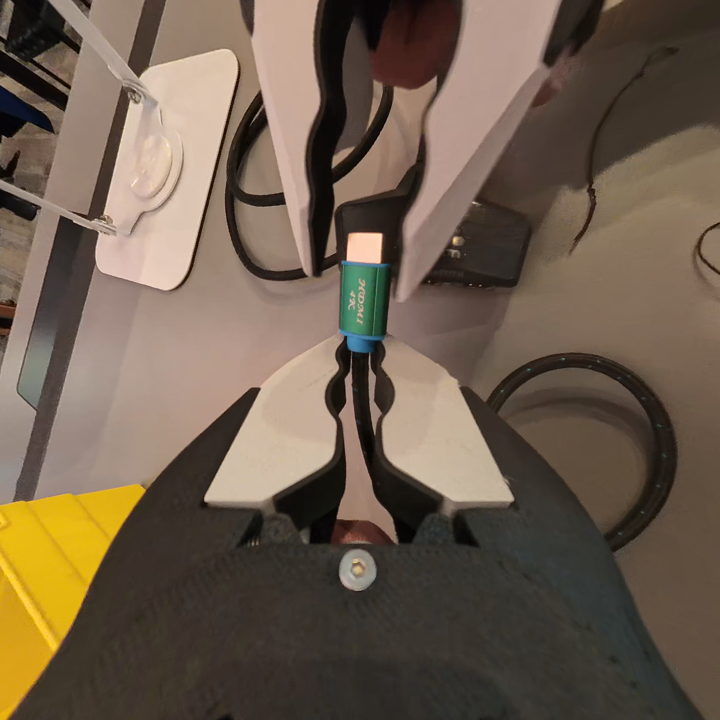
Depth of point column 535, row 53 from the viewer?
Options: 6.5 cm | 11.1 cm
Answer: 6.5 cm
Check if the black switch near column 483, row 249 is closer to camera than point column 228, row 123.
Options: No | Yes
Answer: Yes
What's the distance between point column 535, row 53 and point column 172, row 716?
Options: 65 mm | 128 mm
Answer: 128 mm
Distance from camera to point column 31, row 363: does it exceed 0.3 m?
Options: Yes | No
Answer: Yes
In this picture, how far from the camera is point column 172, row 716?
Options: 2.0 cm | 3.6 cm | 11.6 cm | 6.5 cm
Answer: 3.6 cm
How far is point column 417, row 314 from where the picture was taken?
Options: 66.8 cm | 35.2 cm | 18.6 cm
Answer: 18.6 cm
